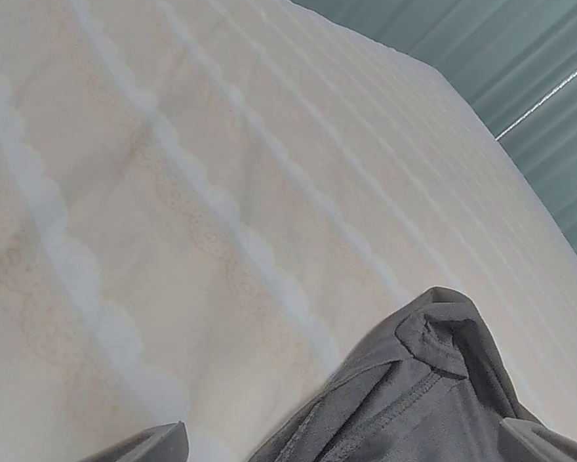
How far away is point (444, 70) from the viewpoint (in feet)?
4.306

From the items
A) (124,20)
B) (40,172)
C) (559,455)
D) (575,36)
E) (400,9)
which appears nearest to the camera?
(559,455)

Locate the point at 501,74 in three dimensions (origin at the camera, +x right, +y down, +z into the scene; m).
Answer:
(0.838, -0.663, 1.160)

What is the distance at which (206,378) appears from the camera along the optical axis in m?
0.123

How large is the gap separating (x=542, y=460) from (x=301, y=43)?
1.477 feet

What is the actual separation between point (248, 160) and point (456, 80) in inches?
56.53

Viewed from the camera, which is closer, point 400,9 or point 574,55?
point 574,55

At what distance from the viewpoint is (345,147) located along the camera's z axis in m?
0.295

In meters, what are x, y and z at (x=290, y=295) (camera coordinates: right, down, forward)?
(0.000, 0.032, 0.168)

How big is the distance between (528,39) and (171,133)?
58.96 inches

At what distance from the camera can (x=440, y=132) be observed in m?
0.538

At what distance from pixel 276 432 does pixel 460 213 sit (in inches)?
13.16

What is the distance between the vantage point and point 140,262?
137mm

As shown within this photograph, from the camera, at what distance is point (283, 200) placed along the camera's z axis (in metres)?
0.207

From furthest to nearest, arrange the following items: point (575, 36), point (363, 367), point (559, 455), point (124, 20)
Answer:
1. point (575, 36)
2. point (124, 20)
3. point (363, 367)
4. point (559, 455)

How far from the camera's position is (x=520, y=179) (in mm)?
867

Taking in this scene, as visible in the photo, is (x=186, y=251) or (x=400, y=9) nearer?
(x=186, y=251)

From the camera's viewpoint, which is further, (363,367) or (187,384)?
(363,367)

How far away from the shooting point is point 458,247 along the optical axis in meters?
0.311

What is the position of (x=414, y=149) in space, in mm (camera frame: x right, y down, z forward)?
(152, -103, 397)

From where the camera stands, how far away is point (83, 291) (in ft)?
0.386

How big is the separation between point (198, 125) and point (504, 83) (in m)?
1.430

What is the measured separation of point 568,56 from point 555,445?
153.6cm
